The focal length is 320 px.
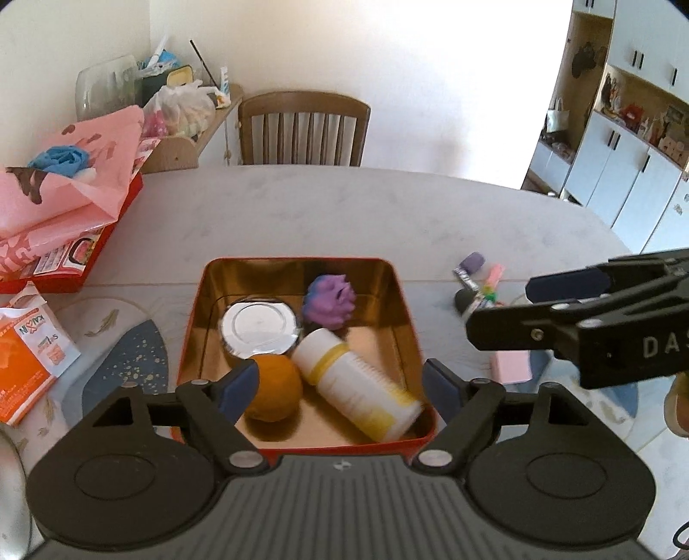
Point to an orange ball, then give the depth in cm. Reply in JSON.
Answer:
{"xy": [273, 389], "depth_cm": 21.6}

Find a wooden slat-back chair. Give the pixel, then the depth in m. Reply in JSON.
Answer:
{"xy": [304, 102], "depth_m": 0.972}

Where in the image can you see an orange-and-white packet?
[25, 366]

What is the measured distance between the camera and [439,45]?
0.89 metres

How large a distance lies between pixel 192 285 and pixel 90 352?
14.8 cm

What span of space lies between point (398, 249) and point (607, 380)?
1.202 feet

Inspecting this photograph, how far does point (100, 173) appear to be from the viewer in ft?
0.97

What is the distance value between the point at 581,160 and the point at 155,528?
3.00m

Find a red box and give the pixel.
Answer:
[90, 260]

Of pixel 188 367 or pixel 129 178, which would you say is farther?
pixel 129 178

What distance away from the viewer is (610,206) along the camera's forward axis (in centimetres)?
174.8

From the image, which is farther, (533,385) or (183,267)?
(183,267)

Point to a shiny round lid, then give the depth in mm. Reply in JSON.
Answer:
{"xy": [258, 328], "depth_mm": 280}

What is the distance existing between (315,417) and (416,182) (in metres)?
0.47

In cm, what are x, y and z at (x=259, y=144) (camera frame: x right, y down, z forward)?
(-29.4, -51.1, 105.5)

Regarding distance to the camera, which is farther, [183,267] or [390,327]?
[183,267]

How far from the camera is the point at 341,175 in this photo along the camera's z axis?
56.4 cm

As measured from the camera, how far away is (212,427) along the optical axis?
70 millimetres

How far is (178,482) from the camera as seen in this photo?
4.7 cm

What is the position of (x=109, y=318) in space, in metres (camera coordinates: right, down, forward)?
(-0.266, 0.036, 0.299)

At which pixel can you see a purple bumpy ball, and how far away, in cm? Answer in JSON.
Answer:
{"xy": [330, 299], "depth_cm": 28.4}

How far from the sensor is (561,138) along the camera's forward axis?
92.99 inches

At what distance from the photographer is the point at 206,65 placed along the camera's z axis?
0.86 m
